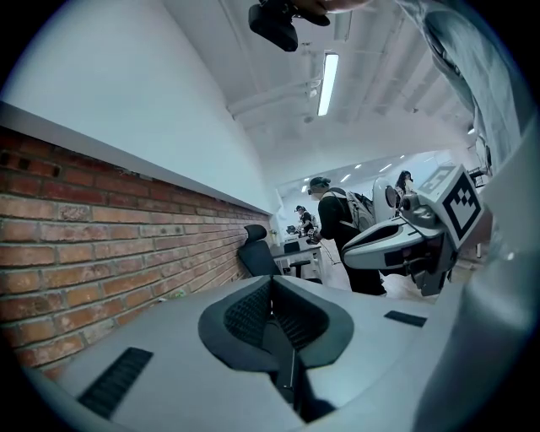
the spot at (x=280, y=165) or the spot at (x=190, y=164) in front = spot at (x=190, y=164)
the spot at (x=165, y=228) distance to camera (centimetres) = 54.4
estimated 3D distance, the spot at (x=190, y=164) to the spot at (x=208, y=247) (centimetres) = 57.3
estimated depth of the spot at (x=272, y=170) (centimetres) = 343.8
